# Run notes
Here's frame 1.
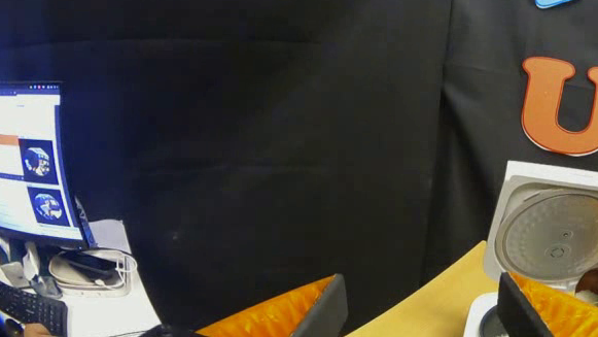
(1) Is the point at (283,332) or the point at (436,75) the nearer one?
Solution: point at (283,332)
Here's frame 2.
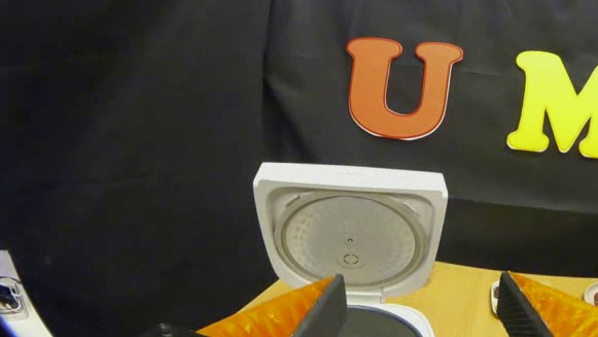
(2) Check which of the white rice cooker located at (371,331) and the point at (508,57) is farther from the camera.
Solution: point at (508,57)
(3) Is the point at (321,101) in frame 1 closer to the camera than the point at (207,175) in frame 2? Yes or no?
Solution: Yes
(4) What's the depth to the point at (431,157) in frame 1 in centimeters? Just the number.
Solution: 94
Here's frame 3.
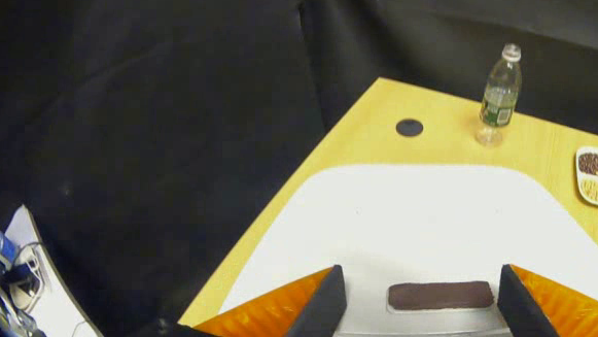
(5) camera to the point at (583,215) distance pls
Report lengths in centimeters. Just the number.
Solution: 36
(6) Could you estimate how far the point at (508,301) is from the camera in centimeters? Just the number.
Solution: 12
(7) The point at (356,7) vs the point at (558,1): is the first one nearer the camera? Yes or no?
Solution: No
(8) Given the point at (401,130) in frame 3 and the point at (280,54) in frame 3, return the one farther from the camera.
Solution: point at (280,54) in frame 3
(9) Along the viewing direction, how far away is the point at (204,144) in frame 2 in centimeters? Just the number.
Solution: 86
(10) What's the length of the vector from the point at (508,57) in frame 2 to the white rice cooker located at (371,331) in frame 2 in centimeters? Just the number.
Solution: 76
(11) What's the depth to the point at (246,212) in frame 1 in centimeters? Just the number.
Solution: 76
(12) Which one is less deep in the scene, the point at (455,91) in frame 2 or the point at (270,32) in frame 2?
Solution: point at (455,91) in frame 2
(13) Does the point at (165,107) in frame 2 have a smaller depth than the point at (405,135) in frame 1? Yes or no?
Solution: Yes
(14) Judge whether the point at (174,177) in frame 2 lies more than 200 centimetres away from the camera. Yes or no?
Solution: No
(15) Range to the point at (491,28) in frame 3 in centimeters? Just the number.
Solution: 52
